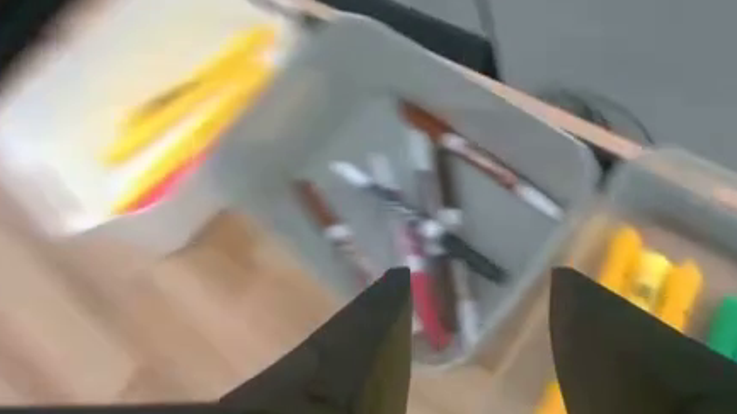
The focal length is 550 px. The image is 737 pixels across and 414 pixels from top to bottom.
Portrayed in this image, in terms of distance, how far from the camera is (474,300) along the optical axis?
0.327m

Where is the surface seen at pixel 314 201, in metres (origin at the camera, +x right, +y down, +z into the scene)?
(-0.036, -0.004, 0.384)

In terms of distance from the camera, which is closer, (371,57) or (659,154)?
(659,154)

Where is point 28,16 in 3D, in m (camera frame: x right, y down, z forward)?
(-0.309, -0.175, 0.540)

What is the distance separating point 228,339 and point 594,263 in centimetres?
23.7

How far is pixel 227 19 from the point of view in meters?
0.460

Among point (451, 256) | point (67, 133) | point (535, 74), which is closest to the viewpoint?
point (451, 256)

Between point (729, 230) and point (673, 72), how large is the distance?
3.679ft

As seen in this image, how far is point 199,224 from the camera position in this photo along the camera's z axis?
40.5cm

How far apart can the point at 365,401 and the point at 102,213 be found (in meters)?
0.418

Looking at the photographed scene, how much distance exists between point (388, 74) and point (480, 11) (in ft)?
3.874

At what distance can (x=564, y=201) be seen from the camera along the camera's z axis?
329 millimetres

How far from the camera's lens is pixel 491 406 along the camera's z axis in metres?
0.310

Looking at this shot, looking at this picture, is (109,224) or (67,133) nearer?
(109,224)

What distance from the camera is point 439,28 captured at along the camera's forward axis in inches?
32.14

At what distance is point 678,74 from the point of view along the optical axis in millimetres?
1205

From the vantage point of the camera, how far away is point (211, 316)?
0.385 metres

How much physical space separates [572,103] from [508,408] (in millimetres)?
1101

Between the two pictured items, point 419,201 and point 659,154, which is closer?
point 659,154

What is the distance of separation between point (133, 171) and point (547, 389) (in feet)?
1.106

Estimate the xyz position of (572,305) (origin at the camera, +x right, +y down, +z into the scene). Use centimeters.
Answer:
(3.4, 1.6, 8.8)

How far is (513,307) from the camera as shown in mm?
308

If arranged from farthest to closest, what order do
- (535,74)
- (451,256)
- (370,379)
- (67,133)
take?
(535,74)
(67,133)
(451,256)
(370,379)
